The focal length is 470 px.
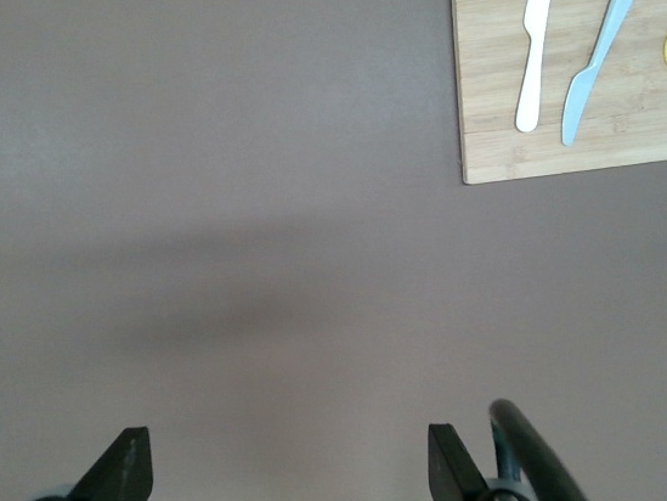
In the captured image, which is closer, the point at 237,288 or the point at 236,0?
the point at 236,0

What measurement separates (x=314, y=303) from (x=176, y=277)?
166mm

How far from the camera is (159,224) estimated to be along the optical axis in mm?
540

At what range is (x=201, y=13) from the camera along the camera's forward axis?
19.52 inches

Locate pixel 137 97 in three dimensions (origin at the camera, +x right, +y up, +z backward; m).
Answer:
(-0.215, 0.168, -0.512)

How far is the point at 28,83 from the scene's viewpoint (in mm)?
507

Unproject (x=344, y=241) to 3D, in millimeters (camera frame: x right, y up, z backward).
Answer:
(12, 10, -546)

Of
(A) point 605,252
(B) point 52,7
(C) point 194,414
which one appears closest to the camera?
(B) point 52,7

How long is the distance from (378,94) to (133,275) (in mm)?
351

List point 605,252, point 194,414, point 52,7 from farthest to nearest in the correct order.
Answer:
point 194,414 → point 605,252 → point 52,7

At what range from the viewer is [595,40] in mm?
492

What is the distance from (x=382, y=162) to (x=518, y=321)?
25.2cm

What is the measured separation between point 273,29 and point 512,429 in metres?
0.480

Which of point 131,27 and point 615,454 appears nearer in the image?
point 131,27

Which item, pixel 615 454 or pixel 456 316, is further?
pixel 615 454

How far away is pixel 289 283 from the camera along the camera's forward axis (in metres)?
0.555

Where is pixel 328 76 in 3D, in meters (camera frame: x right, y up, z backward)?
(-0.005, 0.188, -0.510)

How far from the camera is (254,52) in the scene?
50.4cm

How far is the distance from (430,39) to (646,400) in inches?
20.10

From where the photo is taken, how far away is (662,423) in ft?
1.959

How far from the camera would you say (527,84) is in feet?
1.637

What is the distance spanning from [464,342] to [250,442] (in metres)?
0.299

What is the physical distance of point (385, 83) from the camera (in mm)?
512
